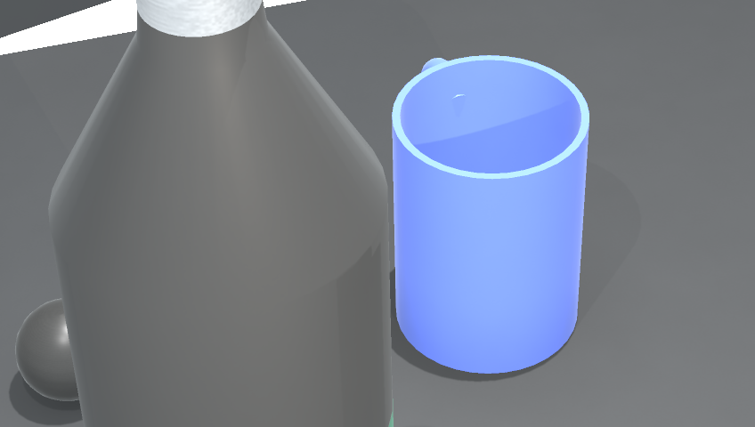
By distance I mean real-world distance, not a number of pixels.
I'm wondering how far the point at (510, 247) is from the point at (490, 206).
Answer: 1in
How much distance separates the camera from the mug at (488, 229)?
Answer: 29in
Distance of the point at (510, 247) from the lens?
Answer: 30in
Looking at this photo, is the point at (33, 0) or the point at (342, 243) farther from where the picture was taken?
Answer: the point at (33, 0)
Is the point at (568, 142) less than 20in from the camera?
Answer: no
